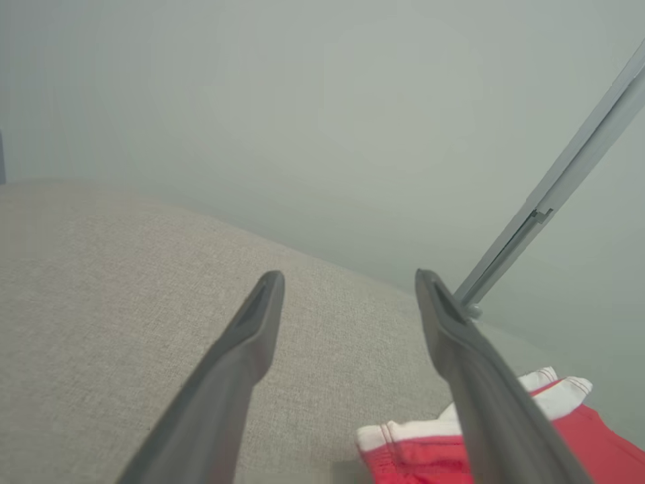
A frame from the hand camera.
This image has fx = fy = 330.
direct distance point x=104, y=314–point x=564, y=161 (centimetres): 71.4
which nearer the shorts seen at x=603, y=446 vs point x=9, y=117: shorts seen at x=603, y=446
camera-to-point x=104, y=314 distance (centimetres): 23.1
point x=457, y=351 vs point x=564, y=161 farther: point x=564, y=161
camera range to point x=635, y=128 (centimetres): 53.2
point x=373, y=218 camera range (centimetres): 65.3
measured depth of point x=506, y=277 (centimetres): 70.3
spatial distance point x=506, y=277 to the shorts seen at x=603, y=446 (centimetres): 47.2
